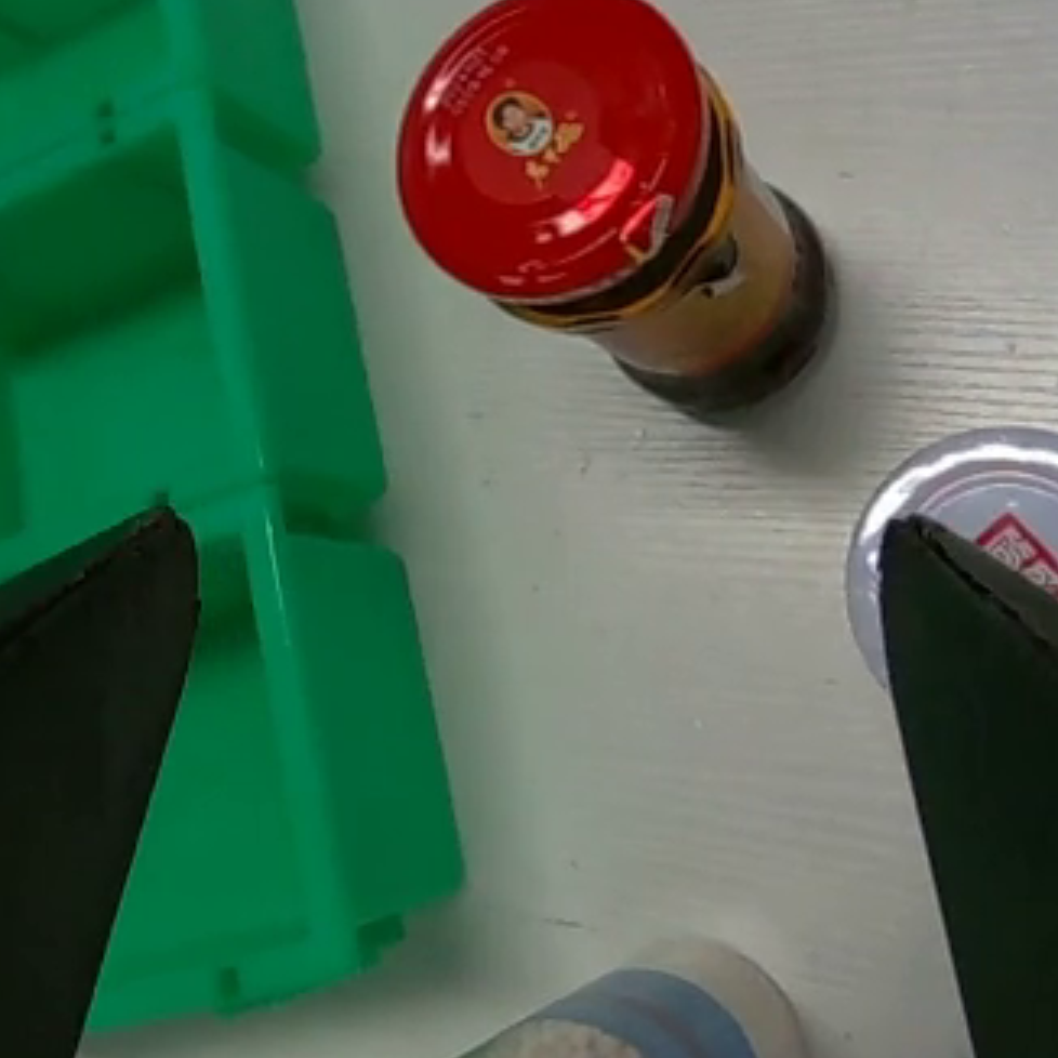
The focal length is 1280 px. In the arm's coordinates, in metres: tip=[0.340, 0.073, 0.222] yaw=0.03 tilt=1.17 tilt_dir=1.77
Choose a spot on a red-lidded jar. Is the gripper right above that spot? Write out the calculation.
Red-lidded jar: pixel (579, 183)
Going straight down, the gripper lands at: (869, 641)
Gap right in the picture: about -0.027 m
Gap up in the picture: about 0.079 m
Picture right, in the arm's axes = (cos(yaw), sin(yaw)) = (cos(0.03), sin(0.03)) = (1.000, 0.030)
Picture up, in the arm's axes = (-sin(yaw), cos(yaw)) = (-0.030, 1.000)
Move = gap right * picture right + gap up * picture up = -0.027 * (1.000, 0.030) + 0.079 * (-0.030, 1.000) = (-0.029, 0.078) m
New position = tip + move = (0.340, 0.073) + (-0.029, 0.078) = (0.311, 0.151) m
Distance to move = sqrt((-0.029)^2 + 0.078^2) = 0.083 m
Lined up (within 0.02 m)? 0.083 >= 0.02, so no
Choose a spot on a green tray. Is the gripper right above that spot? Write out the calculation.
Green tray: pixel (95, 270)
Going straight down, the gripper lands at: (869, 641)
Gap right in the picture: about -0.245 m
Gap up in the picture: about 0.124 m
Picture right, in the arm's axes = (cos(yaw), sin(yaw)) = (cos(0.03), sin(0.03)) = (1.000, 0.030)
Picture up, in the arm's axes = (-sin(yaw), cos(yaw)) = (-0.030, 1.000)
Move = gap right * picture right + gap up * picture up = -0.245 * (1.000, 0.030) + 0.124 * (-0.030, 1.000) = (-0.249, 0.117) m
New position = tip + move = (0.340, 0.073) + (-0.249, 0.117) = (0.091, 0.190) m
Distance to move = sqrt((-0.249)^2 + 0.117^2) = 0.275 m
Lined up (within 0.02 m)? 0.275 >= 0.02, so no
